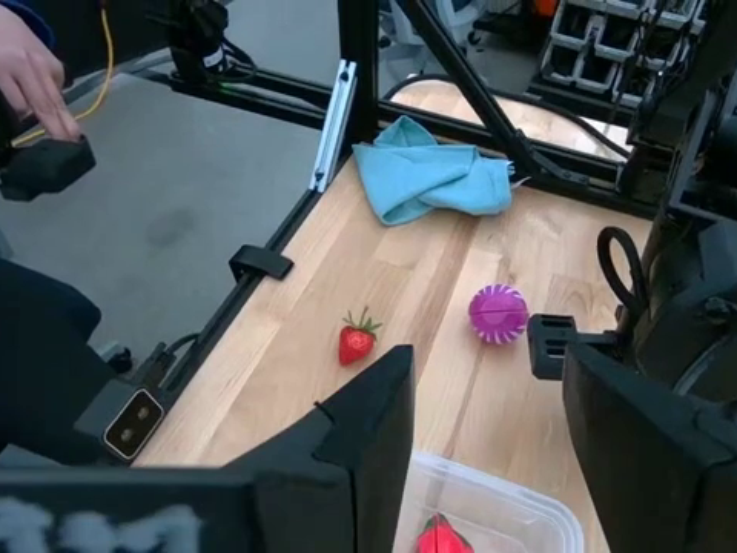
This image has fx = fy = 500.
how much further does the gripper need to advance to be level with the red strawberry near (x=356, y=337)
294 mm
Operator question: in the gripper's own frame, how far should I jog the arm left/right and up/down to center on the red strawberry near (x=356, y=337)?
left 84 mm and down 145 mm
